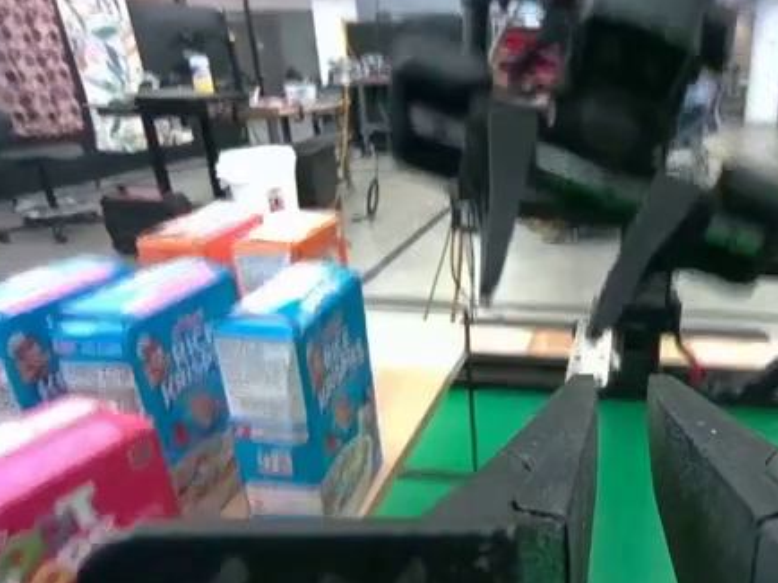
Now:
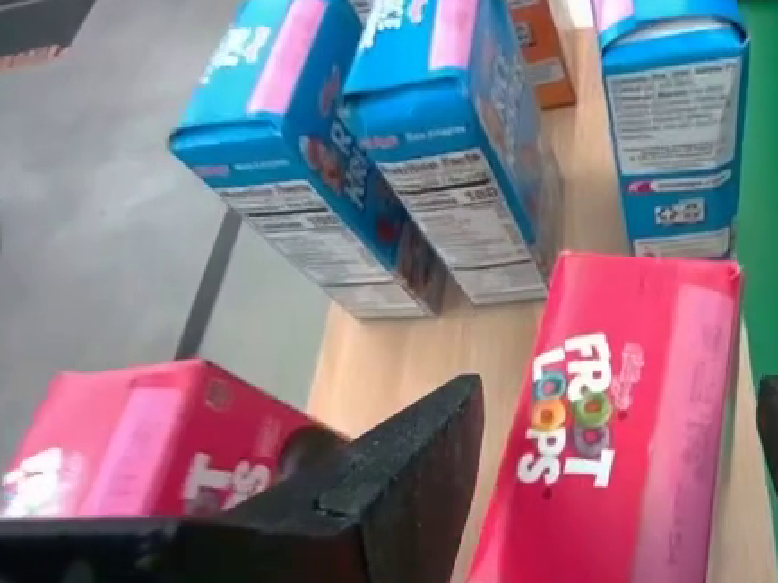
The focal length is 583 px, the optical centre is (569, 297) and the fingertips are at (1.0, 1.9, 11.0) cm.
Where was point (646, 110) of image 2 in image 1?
[240, 366]
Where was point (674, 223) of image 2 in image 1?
[273, 473]
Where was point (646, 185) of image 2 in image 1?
[247, 431]
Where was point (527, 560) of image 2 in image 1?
out of view
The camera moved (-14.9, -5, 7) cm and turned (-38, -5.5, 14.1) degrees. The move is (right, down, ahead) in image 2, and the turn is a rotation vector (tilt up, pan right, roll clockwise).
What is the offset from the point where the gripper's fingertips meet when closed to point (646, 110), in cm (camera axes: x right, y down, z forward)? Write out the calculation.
Match in image 1: (240, 366)
Lens distortion: small
With the camera's turn undone = (240, 366) rotated by (38, 5.5, -14.1) degrees = (259, 39)
Disparity in x = 259 - 646 = -387 px
Pixels from centre = 259 - 569 = -310 px
Depth = (focal length · move right - pixels from centre · move ahead) / disparity = (583 · (-14.9) - (-310) · 7) / (-387) = (-8686.7 - (-2170)) / (-387) = -6516.7 / (-387) = 16.8 cm
Right of the camera = (x - centre x) · depth / focal length = (646 - 569) · 16.8 / 583 = 2.2 cm
Down from the camera = (y - centre y) · depth / focal length = (110 - 297) · 16.8 / 583 = -5.4 cm
From the fingertips = (right, down, depth) - fingertips = (2.2, -5.4, 16.8) - (1.0, 1.9, 11.0) = (1.2, -7.3, 5.8) cm
Is that point where the fingertips would close? no
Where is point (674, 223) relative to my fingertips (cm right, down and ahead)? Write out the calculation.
Match in image 1: (273, 473)
Lens distortion: small
With the camera's turn undone = (273, 473) rotated by (38, 5.5, -14.1) degrees = (345, 135)
Disparity in x = 345 - 674 = -329 px
Pixels from centre = 345 - 569 = -224 px
Depth = (focal length · move right - pixels from centre · move ahead) / disparity = (583 · (-14.9) - (-224) · 7) / (-329) = (-8686.7 - (-1568)) / (-329) = -7118.7 / (-329) = 21.6 cm
Right of the camera = (x - centre x) · depth / focal length = (674 - 569) · 21.6 / 583 = 3.9 cm
Down from the camera = (y - centre y) · depth / focal length = (223 - 297) · 21.6 / 583 = -2.7 cm
From the fingertips = (right, down, depth) - fingertips = (3.9, -2.7, 21.6) - (1.0, 1.9, 11.0) = (2.9, -4.6, 10.6) cm
Is that point where the fingertips would close? no
